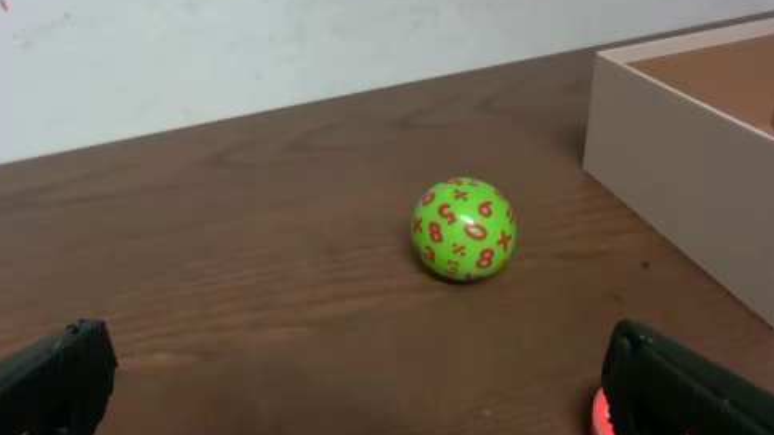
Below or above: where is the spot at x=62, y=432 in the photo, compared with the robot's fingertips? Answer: below
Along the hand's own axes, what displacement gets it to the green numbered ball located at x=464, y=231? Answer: right: 0.069 meters / down: 0.100 meters / forward: 0.190 meters
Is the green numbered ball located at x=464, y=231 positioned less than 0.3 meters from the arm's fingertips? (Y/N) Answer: Y
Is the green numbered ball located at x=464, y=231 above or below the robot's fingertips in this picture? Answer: above
